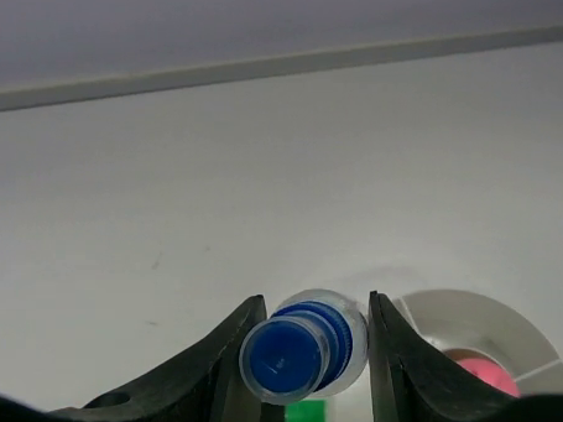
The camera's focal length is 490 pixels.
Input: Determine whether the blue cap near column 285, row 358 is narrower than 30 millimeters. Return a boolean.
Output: True
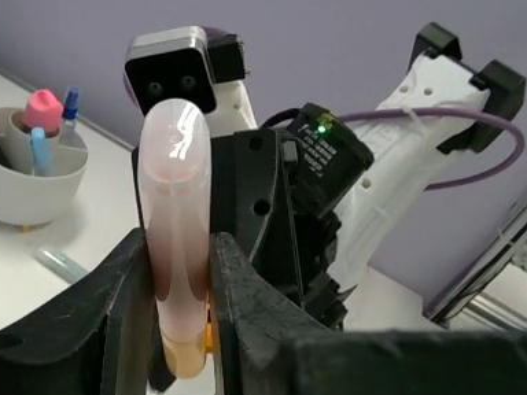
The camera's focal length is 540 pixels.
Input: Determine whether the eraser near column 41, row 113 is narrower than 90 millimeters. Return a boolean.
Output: True
